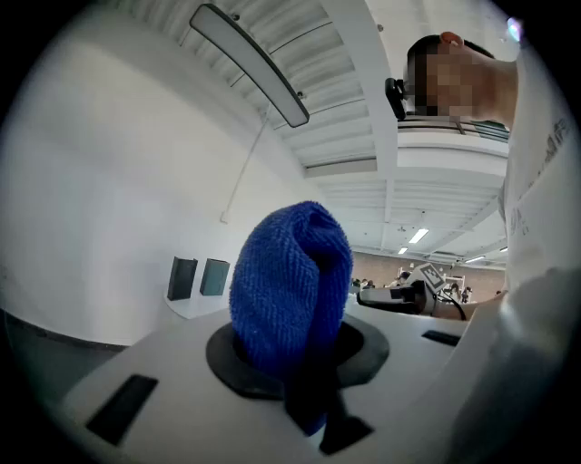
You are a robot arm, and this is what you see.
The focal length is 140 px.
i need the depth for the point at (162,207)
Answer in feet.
~2.4 ft
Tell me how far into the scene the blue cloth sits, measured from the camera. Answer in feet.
~0.2 ft
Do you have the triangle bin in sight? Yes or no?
no
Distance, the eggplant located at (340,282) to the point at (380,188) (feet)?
not visible
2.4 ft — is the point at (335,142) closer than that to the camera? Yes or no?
no
